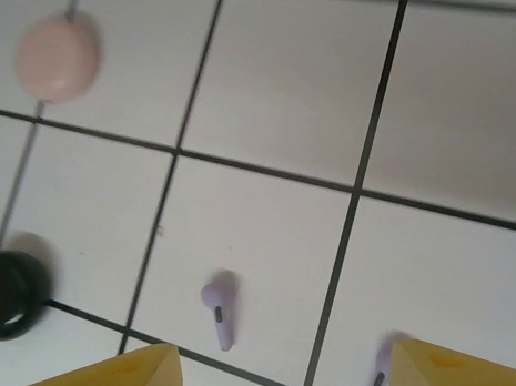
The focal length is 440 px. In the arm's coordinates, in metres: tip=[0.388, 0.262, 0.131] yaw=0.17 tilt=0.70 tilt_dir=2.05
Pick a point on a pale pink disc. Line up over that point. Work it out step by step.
Pale pink disc: pixel (57, 58)
Spot straight below the gripper: (346, 324)
Error right in the image ≈ -0.155 m
Error up in the image ≈ 0.148 m
Image right, in the arm's axes = (cos(yaw), sin(yaw)) = (cos(0.17), sin(0.17)) = (0.986, 0.169)
Image up, in the arm's axes = (-sin(yaw), cos(yaw)) = (-0.169, 0.986)
Move = error right × image right + error up × image up = -0.155 × (0.986, 0.169) + 0.148 × (-0.169, 0.986) = (-0.178, 0.120) m
New position = tip + move = (0.388, 0.262) + (-0.178, 0.120) = (0.210, 0.382) m
Length of the move = √((-0.178)² + 0.120²) = 0.215 m
Lined up to begin with (within 0.02 m)? 0.215 ≥ 0.02, so no
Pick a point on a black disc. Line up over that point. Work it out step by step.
Black disc: pixel (7, 292)
Spot straight below the gripper: (346, 324)
Error right in the image ≈ -0.182 m
Error up in the image ≈ 0.018 m
Image right, in the arm's axes = (cos(yaw), sin(yaw)) = (cos(0.17), sin(0.17)) = (0.986, 0.169)
Image up, in the arm's axes = (-sin(yaw), cos(yaw)) = (-0.169, 0.986)
Move = error right × image right + error up × image up = -0.182 × (0.986, 0.169) + 0.018 × (-0.169, 0.986) = (-0.182, -0.013) m
New position = tip + move = (0.388, 0.262) + (-0.182, -0.013) = (0.206, 0.249) m
Length of the move = √((-0.182)² + (-0.013)²) = 0.182 m
Lined up to begin with (within 0.02 m)? 0.182 ≥ 0.02, so no
